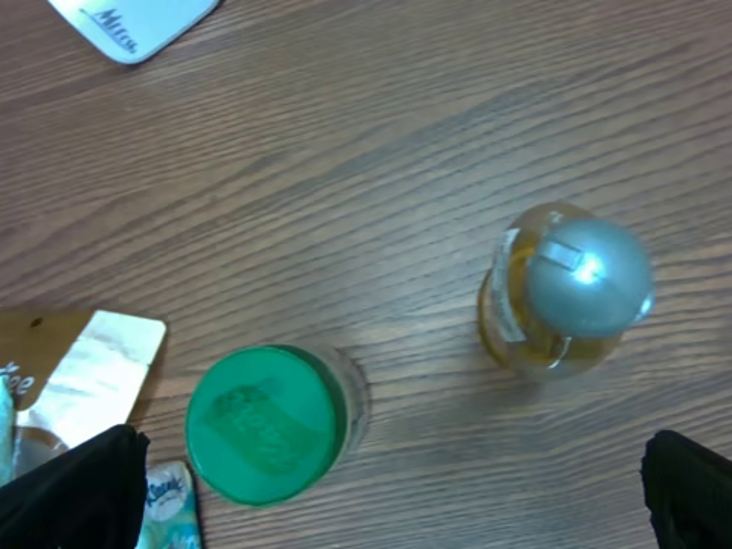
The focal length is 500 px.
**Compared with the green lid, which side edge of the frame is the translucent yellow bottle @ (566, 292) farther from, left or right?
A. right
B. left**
B

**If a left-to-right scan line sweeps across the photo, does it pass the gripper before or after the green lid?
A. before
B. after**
B

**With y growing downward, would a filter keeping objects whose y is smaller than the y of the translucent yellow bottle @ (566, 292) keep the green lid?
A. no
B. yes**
A

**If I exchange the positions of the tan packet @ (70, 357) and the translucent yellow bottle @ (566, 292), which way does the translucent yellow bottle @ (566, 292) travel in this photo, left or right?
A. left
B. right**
A

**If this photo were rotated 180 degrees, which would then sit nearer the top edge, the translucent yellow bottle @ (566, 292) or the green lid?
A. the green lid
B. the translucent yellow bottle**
A

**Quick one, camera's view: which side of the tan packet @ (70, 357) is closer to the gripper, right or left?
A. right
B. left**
A

